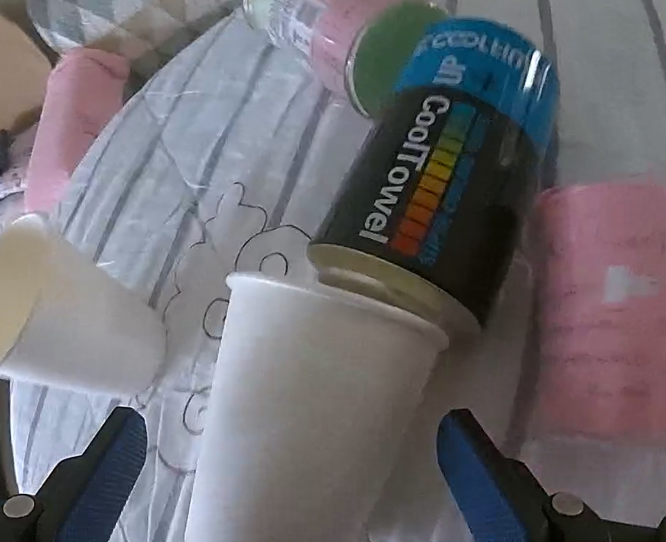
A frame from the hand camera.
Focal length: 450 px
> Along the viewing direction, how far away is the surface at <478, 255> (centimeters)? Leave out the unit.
12.4
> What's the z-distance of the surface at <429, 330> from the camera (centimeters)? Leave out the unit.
11.5
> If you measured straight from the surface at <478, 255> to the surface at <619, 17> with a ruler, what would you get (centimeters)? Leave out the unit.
20.4
